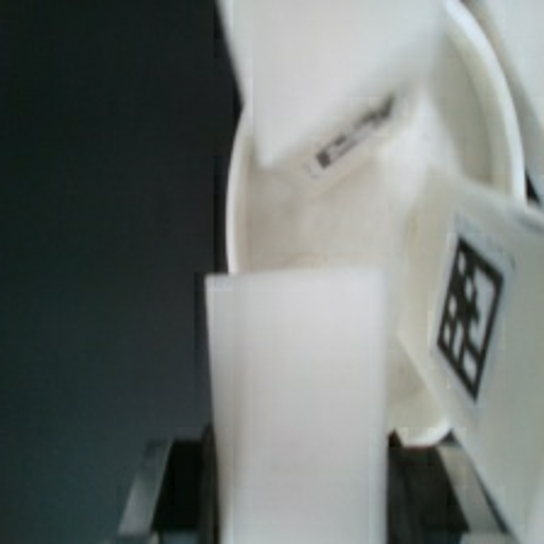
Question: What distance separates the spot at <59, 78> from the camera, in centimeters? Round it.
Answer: 17 cm.

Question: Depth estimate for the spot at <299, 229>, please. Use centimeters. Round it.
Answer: 16 cm.

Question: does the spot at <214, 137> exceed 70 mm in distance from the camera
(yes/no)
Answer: Yes.

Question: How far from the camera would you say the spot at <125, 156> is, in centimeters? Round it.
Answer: 17 cm.

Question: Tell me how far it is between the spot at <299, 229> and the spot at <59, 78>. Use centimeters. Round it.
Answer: 11 cm.

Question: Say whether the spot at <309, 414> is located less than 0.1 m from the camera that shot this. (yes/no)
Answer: Yes.

